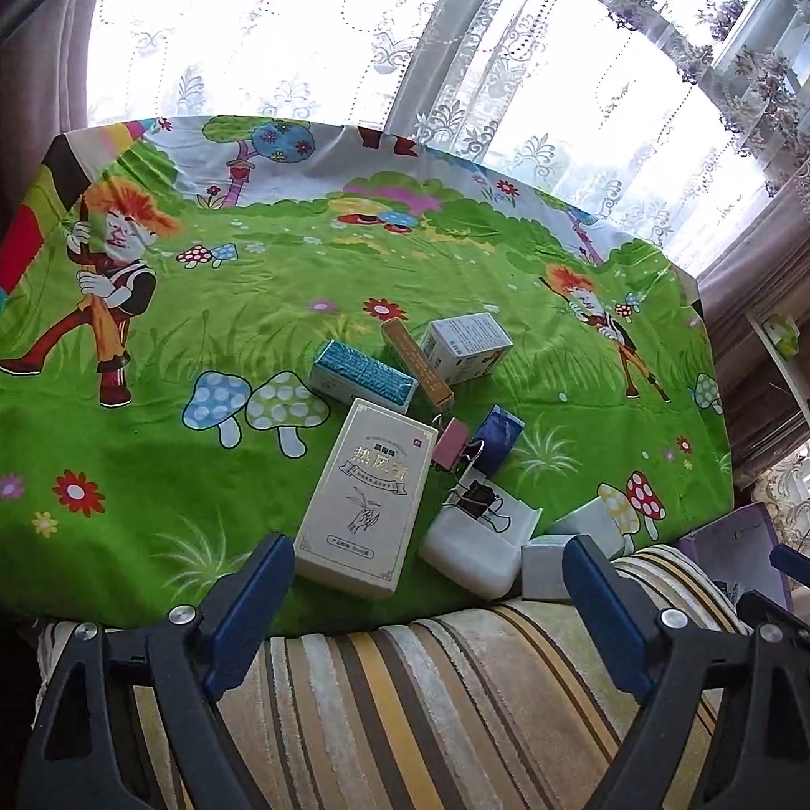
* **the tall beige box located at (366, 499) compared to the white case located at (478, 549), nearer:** The tall beige box.
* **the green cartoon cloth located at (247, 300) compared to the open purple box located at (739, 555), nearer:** The green cartoon cloth.
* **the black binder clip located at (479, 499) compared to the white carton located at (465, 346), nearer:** The black binder clip.
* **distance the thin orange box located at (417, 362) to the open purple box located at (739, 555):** 63.2 cm.
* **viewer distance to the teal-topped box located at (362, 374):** 25.4 cm.
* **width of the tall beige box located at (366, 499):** 5.2 cm.
